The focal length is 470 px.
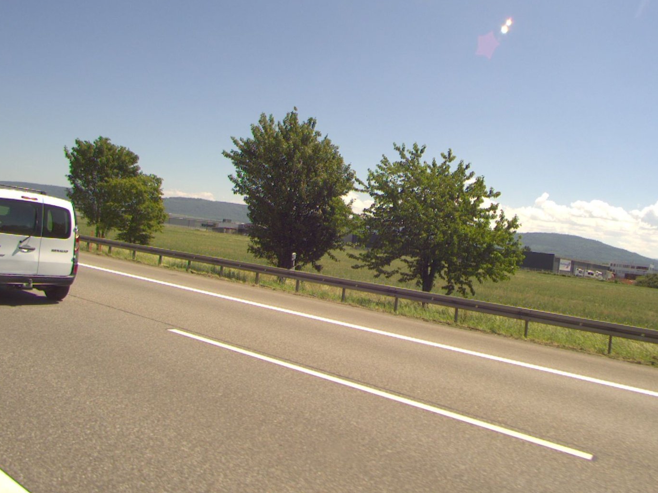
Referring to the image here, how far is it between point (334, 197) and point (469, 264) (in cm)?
731

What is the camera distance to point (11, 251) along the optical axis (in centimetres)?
717

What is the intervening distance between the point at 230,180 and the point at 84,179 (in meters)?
15.0

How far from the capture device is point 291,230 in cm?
2297

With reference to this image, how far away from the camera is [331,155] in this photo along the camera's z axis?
2349cm

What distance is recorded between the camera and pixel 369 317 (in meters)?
12.2

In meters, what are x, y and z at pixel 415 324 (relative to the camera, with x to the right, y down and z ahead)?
(2.28, 1.95, 12.10)

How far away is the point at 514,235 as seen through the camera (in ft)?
56.7

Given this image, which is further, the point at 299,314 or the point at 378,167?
the point at 378,167

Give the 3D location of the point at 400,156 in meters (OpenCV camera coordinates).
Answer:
(2.96, -3.54, 19.17)

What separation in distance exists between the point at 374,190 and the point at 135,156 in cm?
2268

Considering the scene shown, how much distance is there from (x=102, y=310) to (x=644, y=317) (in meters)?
36.9

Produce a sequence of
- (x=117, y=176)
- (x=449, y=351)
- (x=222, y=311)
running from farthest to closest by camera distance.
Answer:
(x=117, y=176)
(x=222, y=311)
(x=449, y=351)

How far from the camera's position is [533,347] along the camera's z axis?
34.2 ft

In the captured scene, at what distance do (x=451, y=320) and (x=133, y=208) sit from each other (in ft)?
82.2

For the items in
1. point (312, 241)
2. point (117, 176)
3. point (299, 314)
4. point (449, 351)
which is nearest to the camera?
point (449, 351)

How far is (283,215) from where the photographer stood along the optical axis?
22914mm

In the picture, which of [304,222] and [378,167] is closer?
[378,167]

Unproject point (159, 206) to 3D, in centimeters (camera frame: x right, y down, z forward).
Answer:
(-1169, -265, 3438)

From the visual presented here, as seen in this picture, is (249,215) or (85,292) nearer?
(85,292)

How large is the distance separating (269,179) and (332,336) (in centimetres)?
1466

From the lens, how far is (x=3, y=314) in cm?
757

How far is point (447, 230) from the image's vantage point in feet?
59.9
